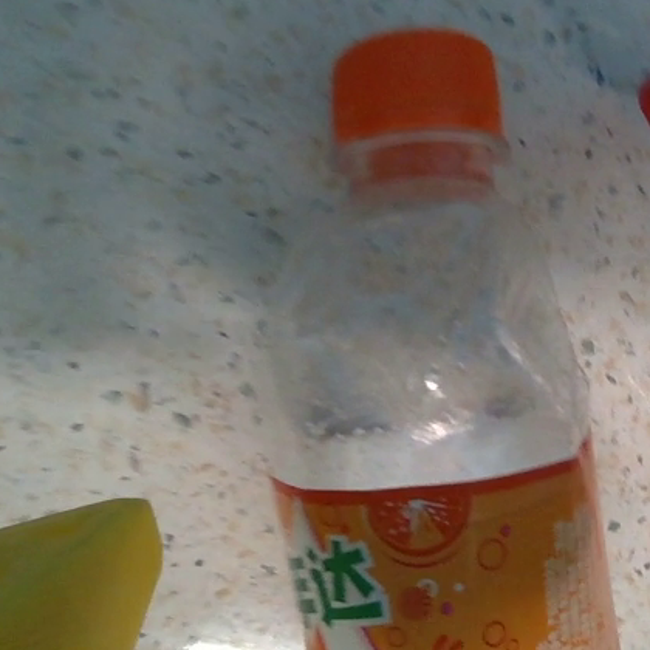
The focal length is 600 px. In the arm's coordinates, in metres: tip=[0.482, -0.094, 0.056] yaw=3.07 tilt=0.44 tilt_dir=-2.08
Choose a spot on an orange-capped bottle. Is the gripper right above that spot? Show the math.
Orange-capped bottle: pixel (434, 460)
Spot straight below the gripper: (419, 533)
Offset right in the image ≈ 0.000 m
Offset up in the image ≈ 0.014 m
Image right, in the arm's axes = (cos(yaw), sin(yaw)) = (cos(3.07), sin(3.07)) = (-0.997, 0.072)
Image up, in the arm's axes = (-sin(yaw), cos(yaw)) = (-0.072, -0.997)
Move = offset right * image right + offset up * image up = 0.000 * (-0.997, 0.072) + 0.014 * (-0.072, -0.997) = (-0.001, -0.014) m
New position = tip + move = (0.482, -0.094) + (-0.001, -0.014) = (0.481, -0.108) m
Distance to move = sqrt((-0.001)^2 + (-0.014)^2) = 0.014 m
Lined up (within 0.02 m)? 0.014 < 0.02, so yes
